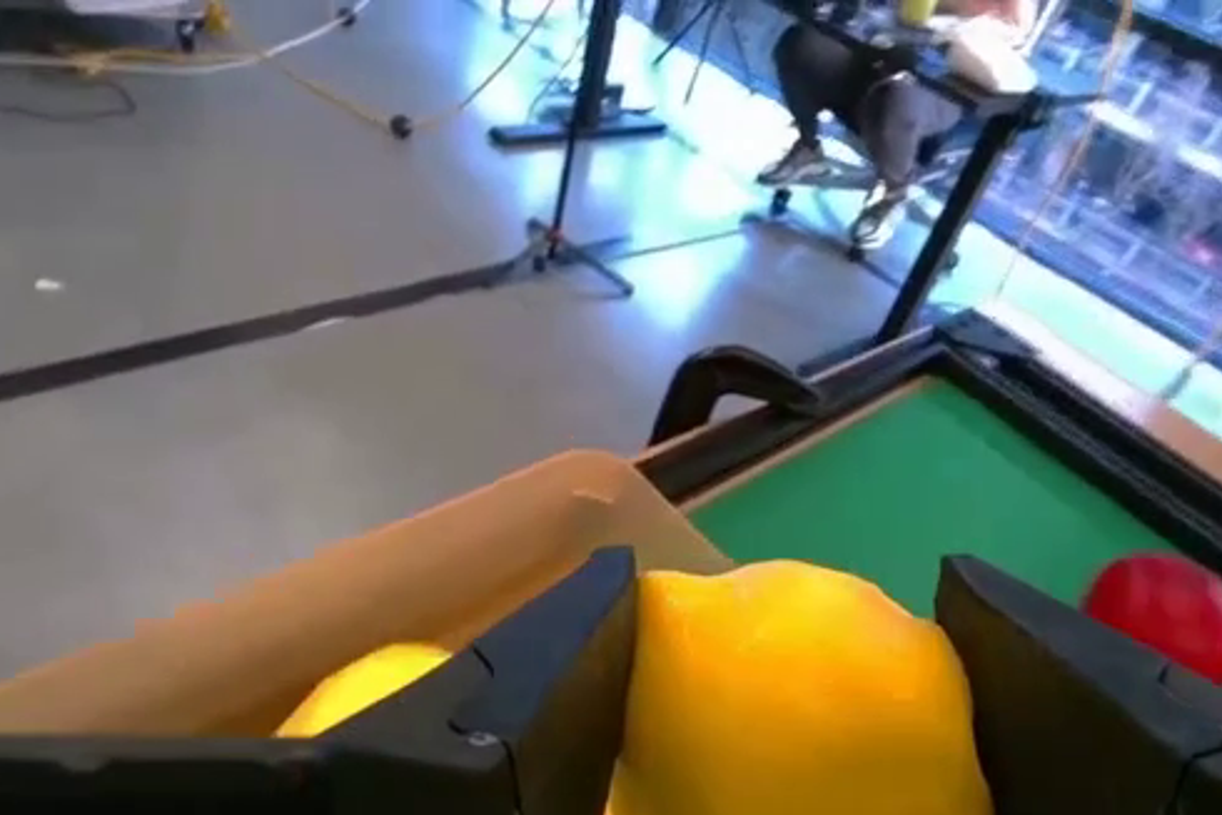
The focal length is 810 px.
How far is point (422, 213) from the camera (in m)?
2.04
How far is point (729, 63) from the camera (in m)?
3.07
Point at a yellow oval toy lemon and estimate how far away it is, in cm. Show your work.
Pixel: (786, 711)
Edge pixels: (627, 729), (971, 729)
Span in the image = 971 - 627 = 344 px
True span ≈ 3.7 cm
Depth = focal length × true span / span in the image = 810 × 3.7 / 344 = 8.7 cm
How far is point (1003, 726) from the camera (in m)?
0.09
